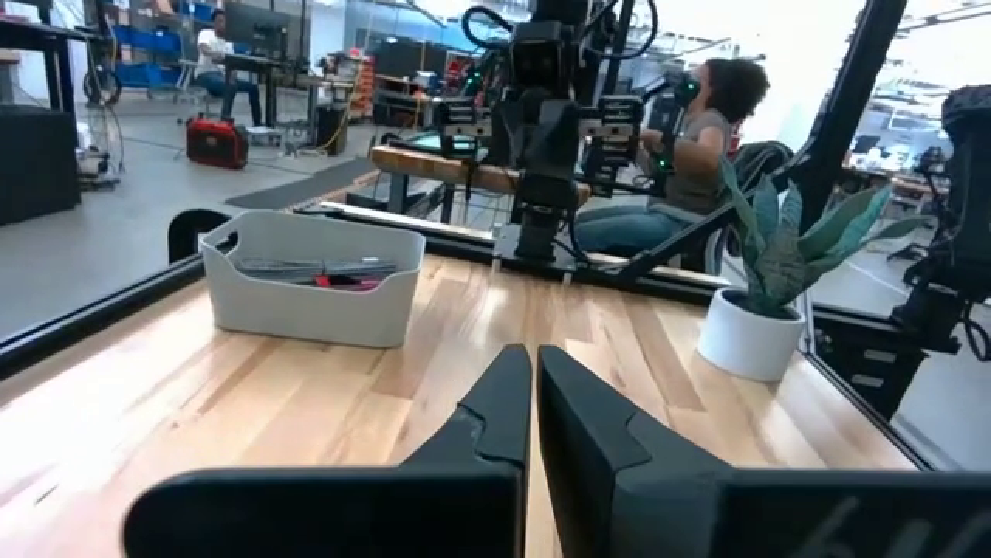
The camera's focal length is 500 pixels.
Quick check: width of the white bin? [mm]
186 mm.
The white bin is how far from the camera? [mm]
449 mm.
